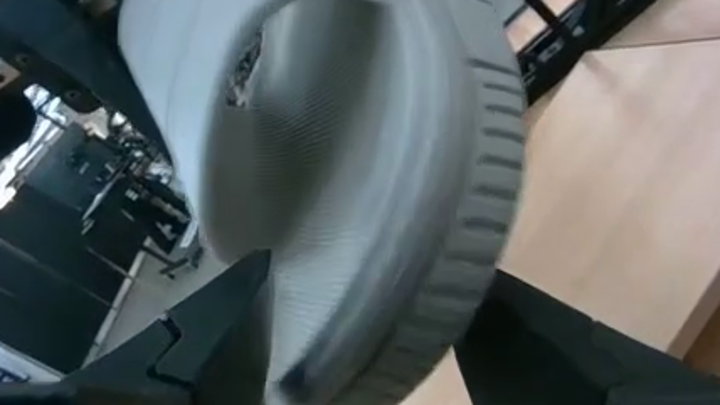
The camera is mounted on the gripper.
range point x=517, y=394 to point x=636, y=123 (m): 0.348
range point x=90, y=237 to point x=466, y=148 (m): 4.821
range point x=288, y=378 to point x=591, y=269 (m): 0.284
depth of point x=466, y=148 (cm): 8.0
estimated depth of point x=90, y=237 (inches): 170.6
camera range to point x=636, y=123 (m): 0.377
